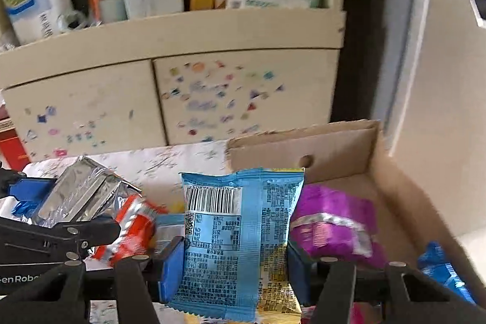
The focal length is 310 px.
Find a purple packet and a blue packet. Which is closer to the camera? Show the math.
Purple packet: at (330, 221), depth ≈ 28.5 cm
Blue packet: at (238, 216), depth ≈ 14.2 cm
Depths: 14.2 < 28.5
Answer: blue packet
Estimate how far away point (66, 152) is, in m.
0.474
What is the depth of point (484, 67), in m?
0.320
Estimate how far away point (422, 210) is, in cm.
29.3
